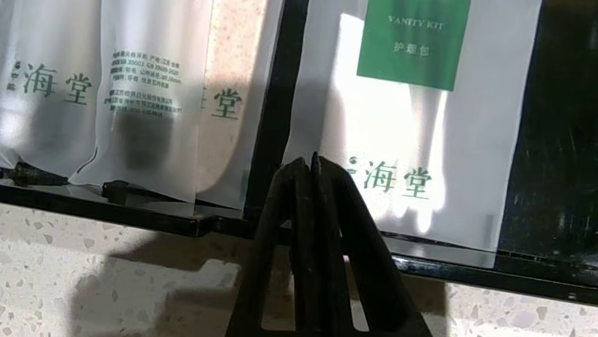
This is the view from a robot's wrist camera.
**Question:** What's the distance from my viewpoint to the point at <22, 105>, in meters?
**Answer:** It's 0.154 meters away.

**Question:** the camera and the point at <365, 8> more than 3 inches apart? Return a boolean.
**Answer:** true

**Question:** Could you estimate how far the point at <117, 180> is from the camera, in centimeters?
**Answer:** About 15.0 centimeters from the camera.

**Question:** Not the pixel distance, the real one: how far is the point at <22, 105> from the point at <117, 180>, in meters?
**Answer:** About 0.040 meters, straight-line.

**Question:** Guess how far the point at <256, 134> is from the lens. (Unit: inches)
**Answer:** It's 6.5 inches away.

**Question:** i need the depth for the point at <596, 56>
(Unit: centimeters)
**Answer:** About 16.8 centimeters from the camera.

